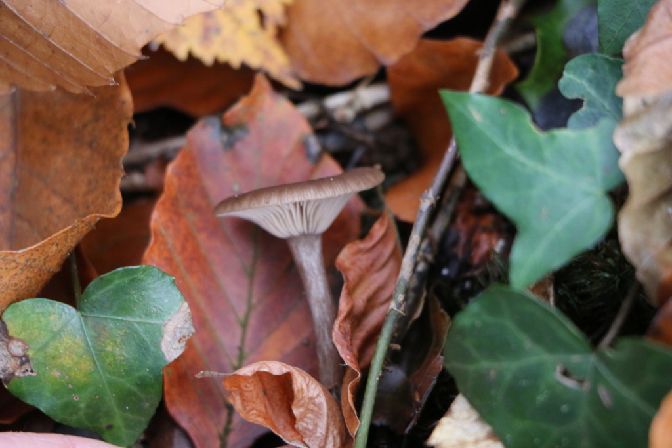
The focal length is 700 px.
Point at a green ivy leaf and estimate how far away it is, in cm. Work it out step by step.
Location: (537, 178)
Endpoints: (444, 90), (590, 246)
Size in the image = √((590 − 444)² + (246 − 90)²) = 214 px
Real size ≈ 3.4 cm
Distance from the camera = focal length × real size / size in the image = 700 × 3.4 / 214 = 11.1 cm
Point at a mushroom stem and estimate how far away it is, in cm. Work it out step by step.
Location: (317, 304)
Endpoints: (304, 234), (334, 386)
Size in the image = √((334 − 304)² + (386 − 234)²) = 155 px
Real size ≈ 3.3 cm
Distance from the camera = focal length × real size / size in the image = 700 × 3.3 / 155 = 14.9 cm
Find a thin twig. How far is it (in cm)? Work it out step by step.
Location: (620, 316)
Endpoints: (600, 349), (638, 282)
Size in the image = √((638 − 600)² + (349 − 282)²) = 77 px
Real size ≈ 1.3 cm
Distance from the camera = focal length × real size / size in the image = 700 × 1.3 / 77 = 11.8 cm
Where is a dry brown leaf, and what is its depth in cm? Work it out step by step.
Location: (363, 304)
Endpoints: (349, 430), (386, 213)
Size in the image = √((386 − 349)² + (430 − 213)²) = 220 px
Real size ≈ 4.5 cm
Distance from the camera = focal length × real size / size in the image = 700 × 4.5 / 220 = 14.3 cm
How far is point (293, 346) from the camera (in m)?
0.15
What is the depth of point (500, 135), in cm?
11.1
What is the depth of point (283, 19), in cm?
17.6
